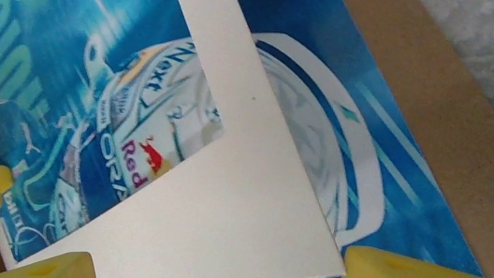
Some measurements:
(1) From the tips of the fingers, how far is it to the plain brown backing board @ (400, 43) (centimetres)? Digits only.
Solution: 8.6
